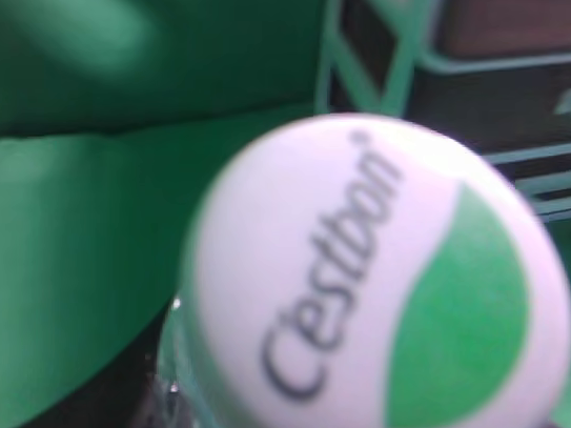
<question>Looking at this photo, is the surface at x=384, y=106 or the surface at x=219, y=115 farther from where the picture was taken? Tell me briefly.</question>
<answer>the surface at x=219, y=115</answer>
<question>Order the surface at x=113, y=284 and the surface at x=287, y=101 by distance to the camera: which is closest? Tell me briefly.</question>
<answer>The surface at x=113, y=284 is nearer the lens.</answer>
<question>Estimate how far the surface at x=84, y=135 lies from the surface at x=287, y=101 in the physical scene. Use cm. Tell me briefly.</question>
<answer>Best guess: 24.1 cm.</answer>
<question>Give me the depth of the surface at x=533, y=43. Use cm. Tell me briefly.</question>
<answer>Around 36.4 cm.</answer>
